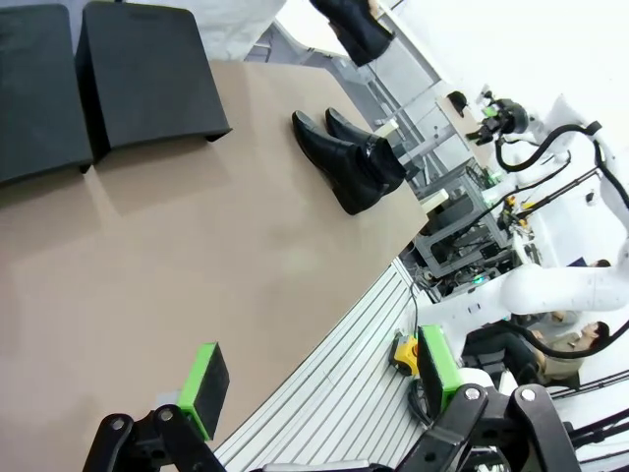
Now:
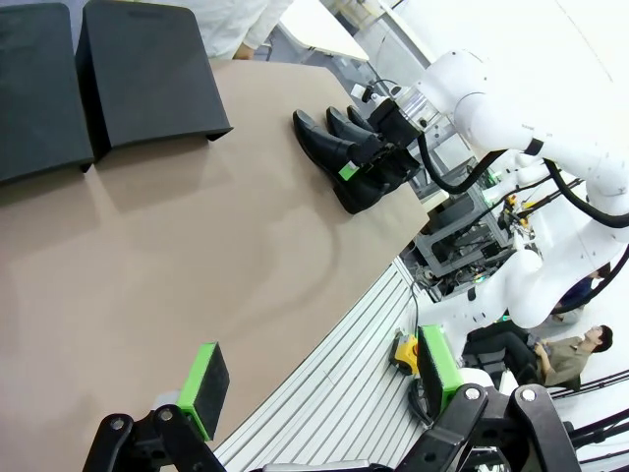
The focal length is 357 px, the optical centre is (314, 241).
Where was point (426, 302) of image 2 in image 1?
[425, 303]
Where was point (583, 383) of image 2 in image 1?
[582, 383]
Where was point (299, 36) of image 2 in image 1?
[298, 38]
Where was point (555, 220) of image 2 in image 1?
[554, 221]
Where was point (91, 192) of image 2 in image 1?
[91, 193]
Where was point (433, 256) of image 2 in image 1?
[433, 257]
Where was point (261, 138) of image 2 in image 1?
[261, 139]
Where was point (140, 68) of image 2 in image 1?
[139, 69]
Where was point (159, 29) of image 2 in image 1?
[159, 31]
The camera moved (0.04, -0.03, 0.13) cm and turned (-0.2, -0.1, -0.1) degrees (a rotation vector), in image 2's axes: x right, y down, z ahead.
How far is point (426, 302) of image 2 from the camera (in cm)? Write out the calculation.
Same point in image 1: (425, 303)
Lens distortion: small
Without the rotation = (425, 303) rotated by (0.2, 0.1, 0.1) degrees = (426, 302)
Parallax in x = 426 - 426 = 0 px, too small to triangulate
Estimated depth ≈ 109.4 cm
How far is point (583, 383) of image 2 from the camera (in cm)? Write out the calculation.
Same point in image 1: (582, 383)
Lens distortion: too large to triangulate
Estimated depth ≈ 217.7 cm
